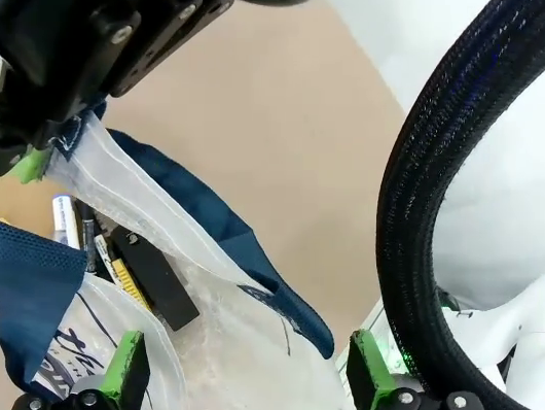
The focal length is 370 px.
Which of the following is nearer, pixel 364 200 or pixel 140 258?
pixel 140 258

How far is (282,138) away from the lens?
0.516 metres

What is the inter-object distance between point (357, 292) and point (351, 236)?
84 mm

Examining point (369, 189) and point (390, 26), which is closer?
point (369, 189)

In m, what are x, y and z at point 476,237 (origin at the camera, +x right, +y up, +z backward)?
(0.809, -0.113, -1.316)

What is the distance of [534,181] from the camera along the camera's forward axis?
3.307 ft

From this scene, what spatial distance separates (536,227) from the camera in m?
1.106

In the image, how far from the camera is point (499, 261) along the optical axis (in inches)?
52.01

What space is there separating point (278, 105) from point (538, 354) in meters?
0.596

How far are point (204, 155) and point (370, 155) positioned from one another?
11.72 inches

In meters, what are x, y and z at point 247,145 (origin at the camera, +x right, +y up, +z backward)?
(-0.033, 0.078, -0.483)

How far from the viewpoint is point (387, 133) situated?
648 millimetres

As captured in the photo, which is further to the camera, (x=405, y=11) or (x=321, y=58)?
(x=405, y=11)

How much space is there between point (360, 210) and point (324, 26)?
339 millimetres

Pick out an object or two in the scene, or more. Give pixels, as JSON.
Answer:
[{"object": "black pack", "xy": [155, 282]}]

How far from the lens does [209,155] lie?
451 millimetres

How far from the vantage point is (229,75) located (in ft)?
1.608

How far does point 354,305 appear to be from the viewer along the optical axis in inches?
20.88
